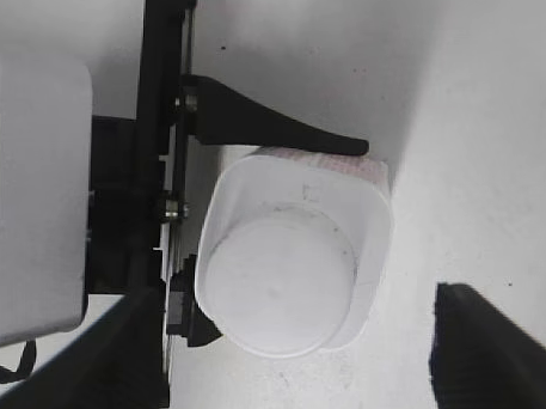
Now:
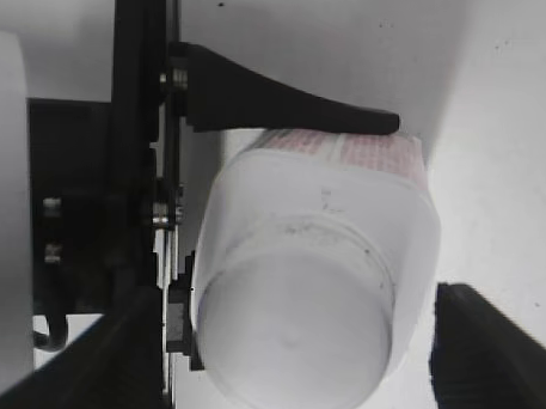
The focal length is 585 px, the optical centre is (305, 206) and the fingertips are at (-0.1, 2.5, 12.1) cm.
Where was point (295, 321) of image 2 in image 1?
[279, 275]
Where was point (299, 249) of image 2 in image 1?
[284, 223]
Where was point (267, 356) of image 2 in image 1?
[257, 301]
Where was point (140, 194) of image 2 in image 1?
[156, 193]
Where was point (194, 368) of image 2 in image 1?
[190, 346]
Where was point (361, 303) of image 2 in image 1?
[328, 265]
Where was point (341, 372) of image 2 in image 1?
[313, 316]
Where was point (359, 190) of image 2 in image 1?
[331, 186]
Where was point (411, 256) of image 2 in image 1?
[370, 238]
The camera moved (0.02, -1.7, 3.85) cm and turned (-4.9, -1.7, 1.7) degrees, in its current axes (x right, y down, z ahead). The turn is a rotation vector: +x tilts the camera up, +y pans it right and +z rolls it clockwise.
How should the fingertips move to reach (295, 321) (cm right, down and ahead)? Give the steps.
Same point in image 1: (279, 275)
Lens distortion: small
Without the rotation = (279, 275) rotated by (4.9, 1.7, -1.7) degrees = (298, 225)
Parallax in y = 225 - 321 = -96 px
Pixels from centre = 225 - 206 = 19 px
Depth = (focal length × move down - pixels from centre × move ahead) / parallax = (585 × (-1.7) - 19 × 3.85) / (-96) = (-994.5 - 73.15) / (-96) = -1067.65 / (-96) = 11.1 cm
Right of the camera = (x - centre x) × depth / focal length = (295 - 305) × 11.1 / 585 = -0.2 cm
Down from the camera = (y - centre y) × depth / focal length = (321 - 206) × 11.1 / 585 = 2.2 cm
From the fingertips = (right, down, depth) - fingertips = (-0.2, 2.2, 11.1) - (-0.1, 2.5, 12.1) = (-0.1, -0.3, -1.0) cm
Is that point where the fingertips would close? yes
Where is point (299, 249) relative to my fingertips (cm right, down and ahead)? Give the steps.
Same point in image 1: (284, 223)
Lens distortion: small
Without the rotation = (284, 223) rotated by (4.9, 1.7, -1.7) degrees = (301, 173)
Parallax in y = 173 - 249 = -76 px
Pixels from centre = 173 - 206 = -33 px
Depth = (focal length × move down - pixels from centre × move ahead) / parallax = (585 × (-1.7) - (-33) × 3.85) / (-76) = (-994.5 - (-127.05)) / (-76) = -867.45 / (-76) = 11.4 cm
Right of the camera = (x - centre x) × depth / focal length = (299 - 305) × 11.4 / 585 = -0.1 cm
Down from the camera = (y - centre y) × depth / focal length = (249 - 206) × 11.4 / 585 = 0.8 cm
From the fingertips = (right, down, depth) - fingertips = (-0.1, 0.8, 11.4) - (-0.1, 2.5, 12.1) = (0.0, -1.7, -0.7) cm
Is that point where the fingertips would close? no
